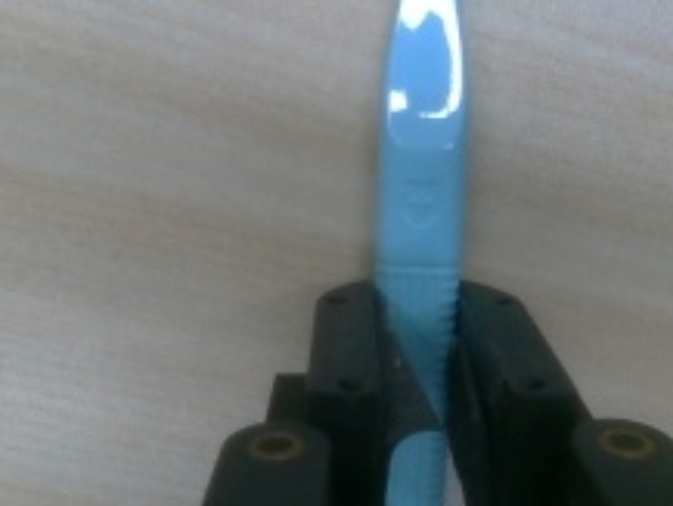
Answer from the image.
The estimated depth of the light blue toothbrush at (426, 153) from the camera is 9.1 cm.
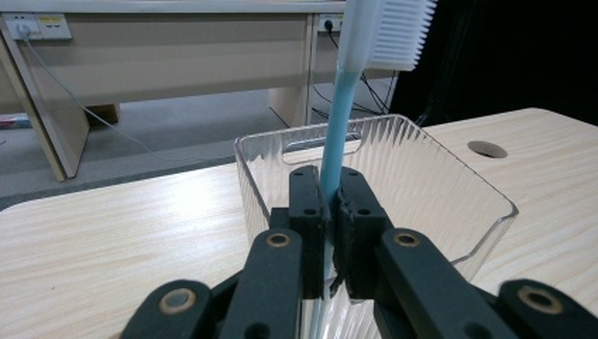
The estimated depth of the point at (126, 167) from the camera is 146.9 cm.
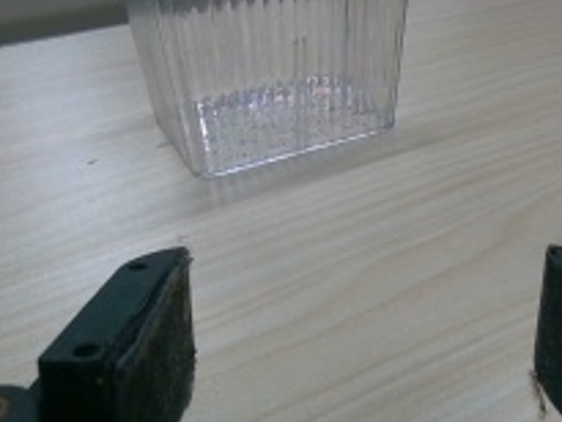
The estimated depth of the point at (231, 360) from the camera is 16.7 cm.
